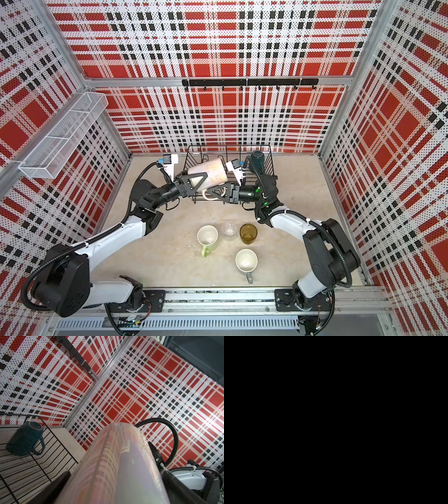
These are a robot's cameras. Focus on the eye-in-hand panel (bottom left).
(1) In the left-right direction, how far is the dark teal mug at x=23, y=439 from the fingers? Reply in plain English.
Solution: Roughly 33.2 centimetres left for the dark teal mug at x=23, y=439.
(2) How far does the TCP still need to travel forward to reach the level of the dark teal mug at x=23, y=439? Reply in plain English.
Solution: That'd be 23.0 centimetres.
